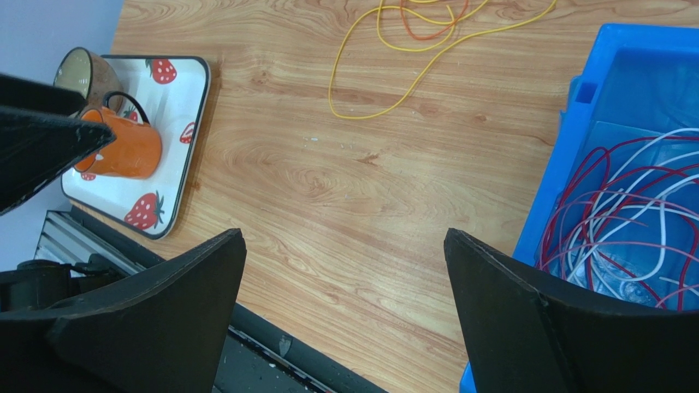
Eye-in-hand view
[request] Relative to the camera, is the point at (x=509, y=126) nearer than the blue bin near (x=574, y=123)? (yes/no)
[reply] no
